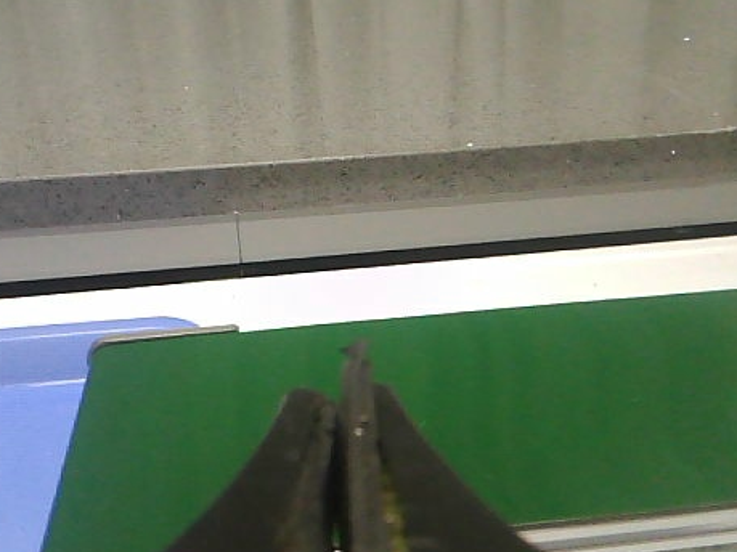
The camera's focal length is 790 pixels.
- The surface at [109, 499] and the surface at [118, 222]: which one is nearer to the camera?
A: the surface at [118, 222]
B: the surface at [109, 499]
- B: the surface at [109, 499]
- Depth to the surface at [609, 267], please.
A: 1136 millimeters
B: 613 millimeters
- B: 613 millimeters
- How far back from the lens is the surface at [641, 411]?
A: 1732 millimeters
B: 803 millimeters
C: 372 millimeters
D: 3735 millimeters
- C: 372 millimeters
- Need depth of the surface at [77, 467] from the camera.
A: 344 millimeters
B: 1628 millimeters
C: 749 millimeters
D: 3541 millimeters
- A: 344 millimeters
- what is distance of the surface at [686, 426] to the camera
A: 1206 millimeters
B: 662 millimeters
C: 363 millimeters
D: 2196 millimeters
- C: 363 millimeters
- Less than 290 millimeters between the lens and the surface at [705, 397]?
A: Yes
B: No
- B: No
